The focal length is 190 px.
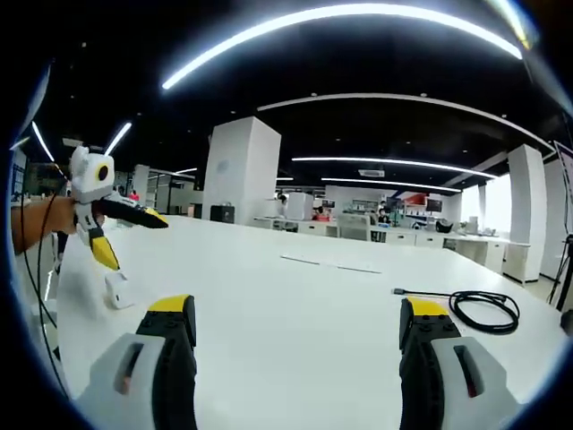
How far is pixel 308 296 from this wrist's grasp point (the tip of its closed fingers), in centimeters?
19.5

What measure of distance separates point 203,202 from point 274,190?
5.092 feet

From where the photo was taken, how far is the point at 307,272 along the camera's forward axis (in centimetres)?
44.1

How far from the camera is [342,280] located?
0.39 meters

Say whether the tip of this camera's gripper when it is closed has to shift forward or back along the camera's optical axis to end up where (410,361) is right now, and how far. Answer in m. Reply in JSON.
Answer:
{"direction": "back", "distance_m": 0.073}

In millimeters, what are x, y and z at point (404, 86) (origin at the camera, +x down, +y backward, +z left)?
(-1918, -1898, -1544)

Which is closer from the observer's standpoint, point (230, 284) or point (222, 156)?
point (230, 284)

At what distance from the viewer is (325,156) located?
501.4cm

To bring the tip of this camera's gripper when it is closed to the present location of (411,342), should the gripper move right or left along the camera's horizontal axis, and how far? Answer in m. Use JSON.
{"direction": "right", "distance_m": 0.042}

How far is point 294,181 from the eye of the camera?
5606 millimetres

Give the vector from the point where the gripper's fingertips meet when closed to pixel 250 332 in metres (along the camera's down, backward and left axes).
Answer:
(0.077, -0.059, 0.066)

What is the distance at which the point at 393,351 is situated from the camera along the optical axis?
15.1 cm

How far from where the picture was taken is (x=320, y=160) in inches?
207.06

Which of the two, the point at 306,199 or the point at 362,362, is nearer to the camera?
the point at 362,362

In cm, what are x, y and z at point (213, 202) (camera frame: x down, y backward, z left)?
(-33.8, -346.9, 165.4)

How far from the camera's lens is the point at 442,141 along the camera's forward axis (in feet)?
9.95

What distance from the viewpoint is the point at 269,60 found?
70.75 inches

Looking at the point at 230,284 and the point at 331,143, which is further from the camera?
the point at 331,143

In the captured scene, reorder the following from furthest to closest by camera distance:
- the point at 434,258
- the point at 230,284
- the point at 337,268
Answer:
the point at 434,258 > the point at 337,268 > the point at 230,284

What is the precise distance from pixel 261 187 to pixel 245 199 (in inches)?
20.79

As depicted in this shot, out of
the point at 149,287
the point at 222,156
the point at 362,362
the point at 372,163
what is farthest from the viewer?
the point at 372,163

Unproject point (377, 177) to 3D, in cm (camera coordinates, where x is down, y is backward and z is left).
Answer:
(-123.3, -520.0, -238.9)

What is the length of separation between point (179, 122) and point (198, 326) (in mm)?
4550

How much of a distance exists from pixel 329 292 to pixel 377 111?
3.45m

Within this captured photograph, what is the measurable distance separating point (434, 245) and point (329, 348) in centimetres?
252.1

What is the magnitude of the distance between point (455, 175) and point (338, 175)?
3994mm

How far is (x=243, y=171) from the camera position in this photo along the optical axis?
10.505ft
